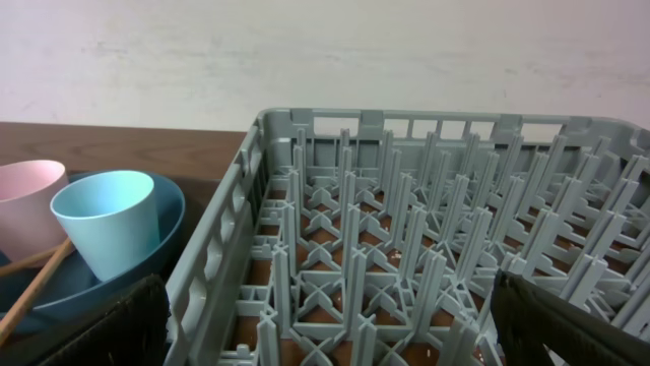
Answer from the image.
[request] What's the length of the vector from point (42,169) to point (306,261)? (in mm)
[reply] 265 mm
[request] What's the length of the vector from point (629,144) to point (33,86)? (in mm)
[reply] 936 mm
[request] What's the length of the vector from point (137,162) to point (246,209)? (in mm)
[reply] 293 mm
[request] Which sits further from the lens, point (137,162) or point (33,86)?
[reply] Point (33,86)
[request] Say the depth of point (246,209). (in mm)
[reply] 315 mm
